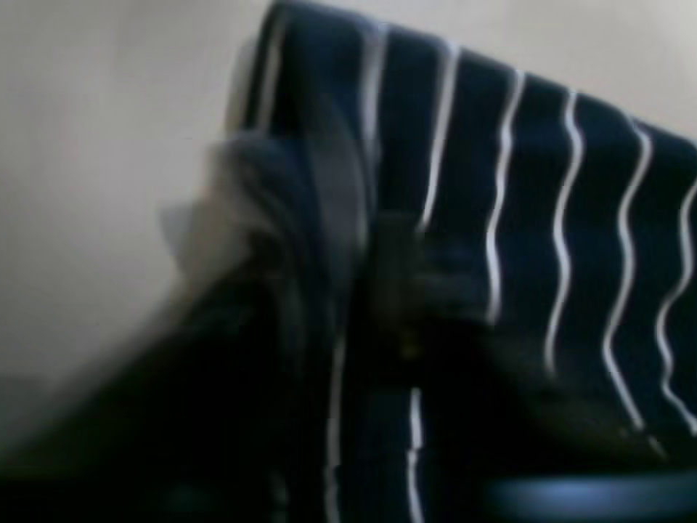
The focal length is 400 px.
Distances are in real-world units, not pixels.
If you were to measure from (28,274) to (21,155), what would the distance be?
0.03 metres

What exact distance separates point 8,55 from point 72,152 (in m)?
0.02

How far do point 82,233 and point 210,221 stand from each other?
0.096 ft

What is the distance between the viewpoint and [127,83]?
9.0 cm

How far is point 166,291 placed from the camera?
0.287 ft

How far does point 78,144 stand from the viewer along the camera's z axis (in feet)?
0.28

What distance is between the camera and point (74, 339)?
0.09 metres

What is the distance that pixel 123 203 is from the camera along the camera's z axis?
0.294ft

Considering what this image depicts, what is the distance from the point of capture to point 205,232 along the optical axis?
0.285ft

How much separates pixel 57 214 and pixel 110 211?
0.035ft

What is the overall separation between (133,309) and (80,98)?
0.05 meters

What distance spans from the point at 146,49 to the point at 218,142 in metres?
0.03

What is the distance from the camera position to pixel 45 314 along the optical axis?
85mm

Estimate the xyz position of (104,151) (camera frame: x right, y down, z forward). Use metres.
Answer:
(-0.055, -0.025, 0.088)

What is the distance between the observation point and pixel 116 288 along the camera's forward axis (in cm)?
8.9

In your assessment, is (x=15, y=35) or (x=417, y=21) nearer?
(x=15, y=35)

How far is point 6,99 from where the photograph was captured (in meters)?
0.08

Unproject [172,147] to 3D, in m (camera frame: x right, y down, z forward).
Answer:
(-0.042, -0.027, 0.093)

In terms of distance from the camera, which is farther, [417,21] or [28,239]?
[417,21]

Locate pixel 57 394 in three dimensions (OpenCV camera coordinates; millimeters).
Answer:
(-65, 30, 86)
